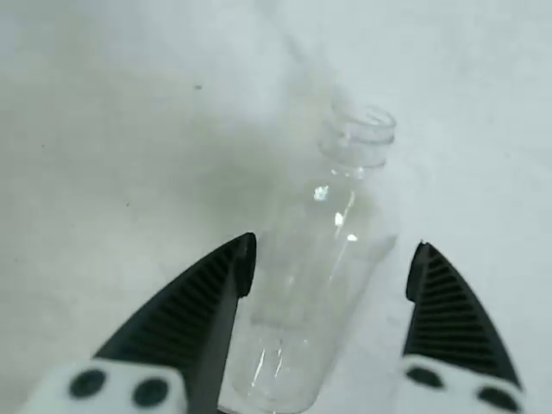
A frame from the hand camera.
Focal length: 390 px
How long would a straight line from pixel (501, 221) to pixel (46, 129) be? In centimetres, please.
17.7
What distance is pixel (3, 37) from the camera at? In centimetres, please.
12.9
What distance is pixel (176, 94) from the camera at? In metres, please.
0.137
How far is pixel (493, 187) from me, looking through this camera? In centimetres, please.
14.5
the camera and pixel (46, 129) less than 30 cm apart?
yes
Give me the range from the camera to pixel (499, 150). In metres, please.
0.137
